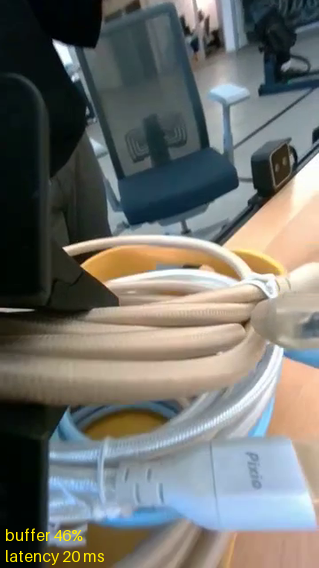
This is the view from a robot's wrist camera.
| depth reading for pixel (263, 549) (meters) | 0.12 |
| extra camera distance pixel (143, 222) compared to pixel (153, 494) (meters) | 1.16 |
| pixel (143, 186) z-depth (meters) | 1.34 |
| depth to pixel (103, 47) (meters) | 1.19 |
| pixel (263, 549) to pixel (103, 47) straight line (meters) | 1.56 |
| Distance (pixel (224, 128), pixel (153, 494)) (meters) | 1.40 |
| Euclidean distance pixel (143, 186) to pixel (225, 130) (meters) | 0.44 |
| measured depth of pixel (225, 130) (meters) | 1.25 |
